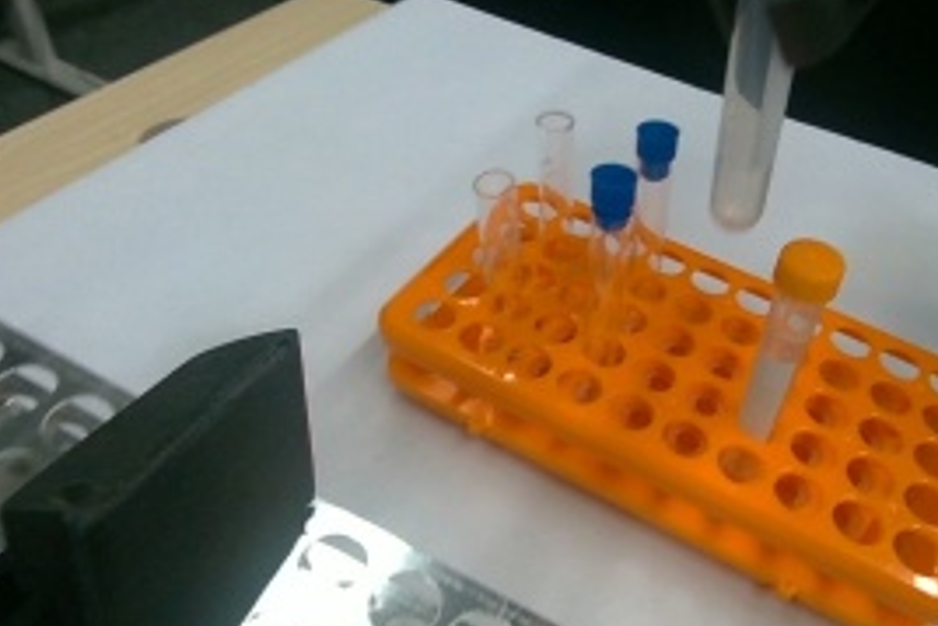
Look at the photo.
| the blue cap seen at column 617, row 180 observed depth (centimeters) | 25 |
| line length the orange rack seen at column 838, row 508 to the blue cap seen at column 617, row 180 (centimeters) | 14 |
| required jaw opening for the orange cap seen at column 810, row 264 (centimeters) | 2 |
